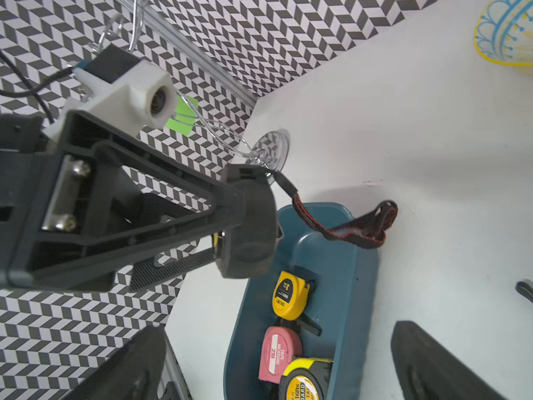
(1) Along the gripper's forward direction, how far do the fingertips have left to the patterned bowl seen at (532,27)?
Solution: 20.8 cm
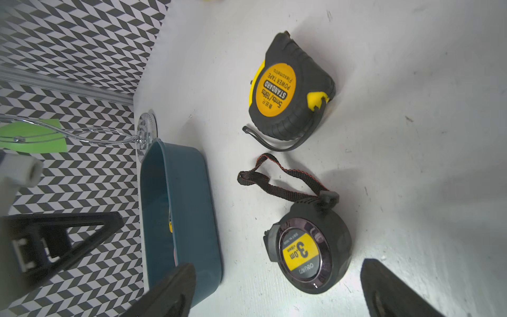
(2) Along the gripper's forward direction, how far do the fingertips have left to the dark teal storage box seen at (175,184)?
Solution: 13.5 cm
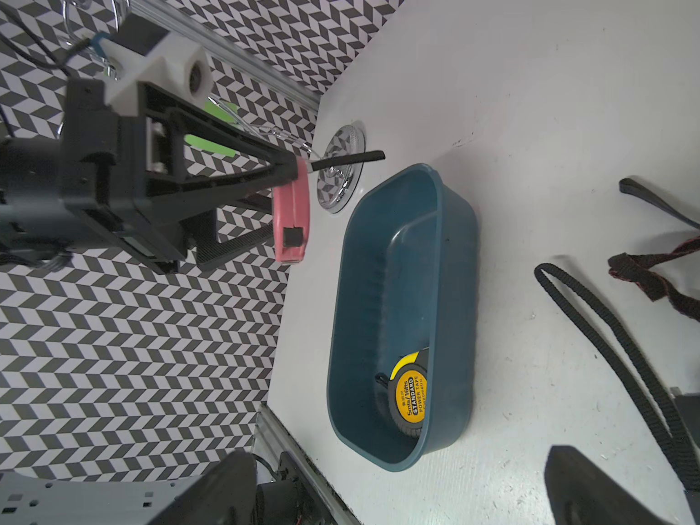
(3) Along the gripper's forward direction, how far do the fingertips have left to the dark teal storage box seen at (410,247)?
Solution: 26.3 cm
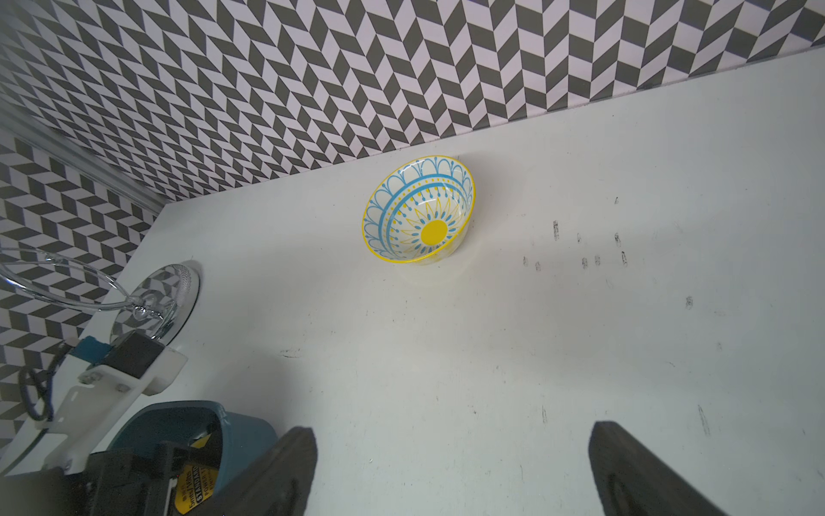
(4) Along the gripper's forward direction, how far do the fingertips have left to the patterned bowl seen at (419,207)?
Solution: 26.7 cm
